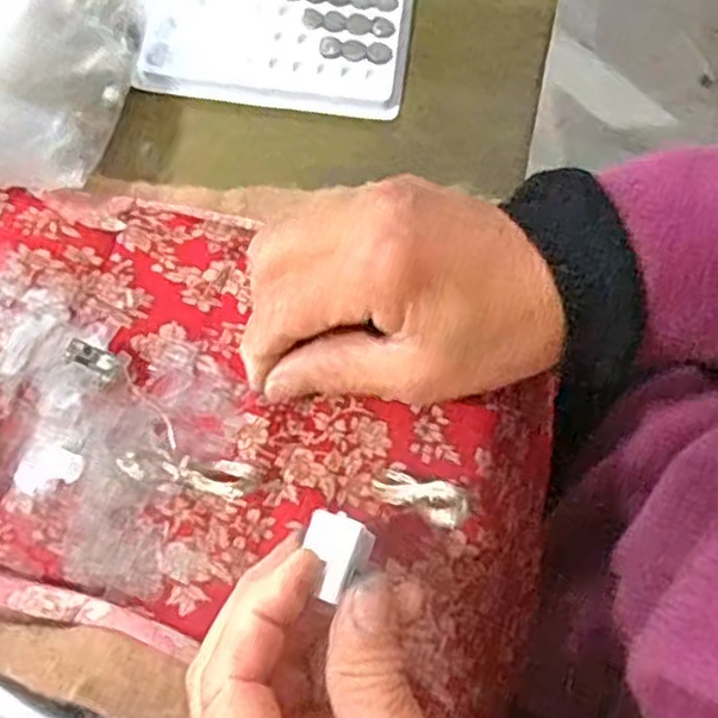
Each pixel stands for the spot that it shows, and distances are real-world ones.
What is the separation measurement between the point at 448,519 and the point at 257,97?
0.719 ft

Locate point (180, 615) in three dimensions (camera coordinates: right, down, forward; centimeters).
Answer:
(-6.6, 9.4, 29.7)

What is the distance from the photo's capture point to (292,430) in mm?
325

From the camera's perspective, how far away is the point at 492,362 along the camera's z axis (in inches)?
11.05

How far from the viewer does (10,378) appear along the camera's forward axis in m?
0.324

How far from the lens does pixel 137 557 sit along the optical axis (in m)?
0.307

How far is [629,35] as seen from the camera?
1312mm

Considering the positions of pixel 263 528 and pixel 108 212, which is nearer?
pixel 263 528

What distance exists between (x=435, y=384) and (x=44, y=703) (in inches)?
6.77

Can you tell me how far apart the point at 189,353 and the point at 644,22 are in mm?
1260

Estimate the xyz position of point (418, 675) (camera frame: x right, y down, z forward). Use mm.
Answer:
(22, 116, 299)

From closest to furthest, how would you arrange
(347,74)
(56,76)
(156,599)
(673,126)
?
1. (156,599)
2. (56,76)
3. (347,74)
4. (673,126)

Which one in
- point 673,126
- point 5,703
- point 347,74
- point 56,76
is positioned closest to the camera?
point 5,703

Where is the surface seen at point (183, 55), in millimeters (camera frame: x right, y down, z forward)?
(-84, -146, 377)

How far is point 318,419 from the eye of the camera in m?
0.326

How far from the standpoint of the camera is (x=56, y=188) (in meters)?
0.343

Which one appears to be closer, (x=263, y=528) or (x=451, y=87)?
(x=263, y=528)

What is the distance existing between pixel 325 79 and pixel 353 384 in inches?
6.48

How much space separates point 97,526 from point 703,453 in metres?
0.287

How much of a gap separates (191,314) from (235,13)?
161 millimetres

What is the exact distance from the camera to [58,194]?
1.128 feet

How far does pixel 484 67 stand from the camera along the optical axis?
0.391 meters

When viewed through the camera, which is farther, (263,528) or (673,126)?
(673,126)
